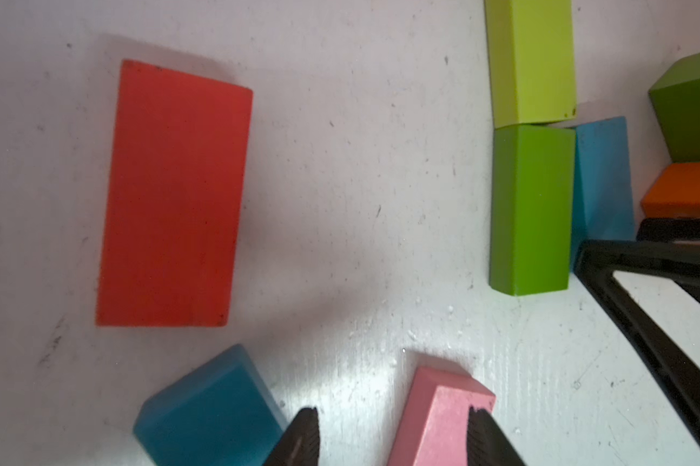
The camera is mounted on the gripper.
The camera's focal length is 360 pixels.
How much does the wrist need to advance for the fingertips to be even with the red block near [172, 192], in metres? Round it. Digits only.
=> 0.02
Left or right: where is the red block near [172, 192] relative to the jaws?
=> left
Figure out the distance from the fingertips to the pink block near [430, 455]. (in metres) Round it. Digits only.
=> 0.04
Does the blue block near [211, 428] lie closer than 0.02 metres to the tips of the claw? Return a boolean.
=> false
